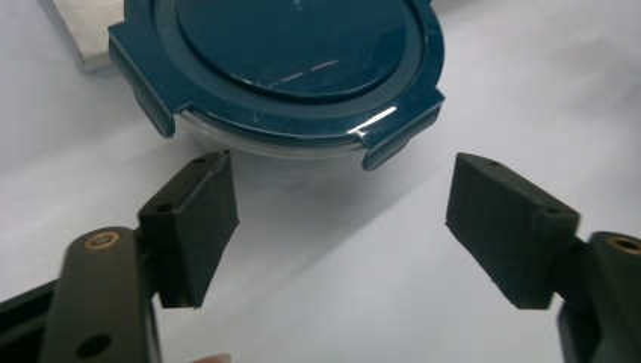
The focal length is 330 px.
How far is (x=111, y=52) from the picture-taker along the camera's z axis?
133 millimetres

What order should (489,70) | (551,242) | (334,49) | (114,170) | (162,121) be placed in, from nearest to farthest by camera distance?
(551,242) → (162,121) → (334,49) → (114,170) → (489,70)

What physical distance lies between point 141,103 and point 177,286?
0.290 ft

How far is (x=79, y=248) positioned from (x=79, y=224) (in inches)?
4.27

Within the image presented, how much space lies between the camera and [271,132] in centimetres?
12.2

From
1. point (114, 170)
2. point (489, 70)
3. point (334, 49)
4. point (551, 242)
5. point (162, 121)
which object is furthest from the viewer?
point (489, 70)

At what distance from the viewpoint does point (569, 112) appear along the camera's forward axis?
26.4 cm

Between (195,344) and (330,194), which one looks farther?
(330,194)

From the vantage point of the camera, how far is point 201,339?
14.4cm

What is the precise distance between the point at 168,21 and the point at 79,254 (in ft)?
0.354

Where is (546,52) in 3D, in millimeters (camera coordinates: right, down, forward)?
(205, -118, 295)

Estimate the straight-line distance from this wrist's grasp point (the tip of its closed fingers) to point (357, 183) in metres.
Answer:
0.089

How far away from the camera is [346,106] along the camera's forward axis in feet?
0.441

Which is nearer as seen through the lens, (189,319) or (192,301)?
(192,301)

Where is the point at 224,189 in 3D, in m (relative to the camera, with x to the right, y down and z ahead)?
(-0.029, 0.002, 0.099)

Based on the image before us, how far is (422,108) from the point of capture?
143 mm

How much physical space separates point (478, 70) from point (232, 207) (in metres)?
0.243

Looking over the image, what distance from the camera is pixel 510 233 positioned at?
0.081 meters

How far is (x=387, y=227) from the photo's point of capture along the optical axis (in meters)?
0.187

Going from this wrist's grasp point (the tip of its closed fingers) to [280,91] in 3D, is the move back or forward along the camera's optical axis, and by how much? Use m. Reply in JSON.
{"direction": "forward", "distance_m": 0.021}

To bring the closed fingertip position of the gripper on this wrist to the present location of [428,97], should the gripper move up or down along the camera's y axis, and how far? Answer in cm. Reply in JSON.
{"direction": "up", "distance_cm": 3.3}

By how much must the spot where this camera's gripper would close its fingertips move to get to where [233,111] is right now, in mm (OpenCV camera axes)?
(-37, -22, 15)

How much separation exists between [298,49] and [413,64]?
0.055 metres

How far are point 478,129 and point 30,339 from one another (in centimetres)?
25.0

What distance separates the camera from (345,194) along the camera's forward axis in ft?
0.626

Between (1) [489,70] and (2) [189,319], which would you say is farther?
(1) [489,70]

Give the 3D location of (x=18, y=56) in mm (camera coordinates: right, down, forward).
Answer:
(-175, -73, 190)
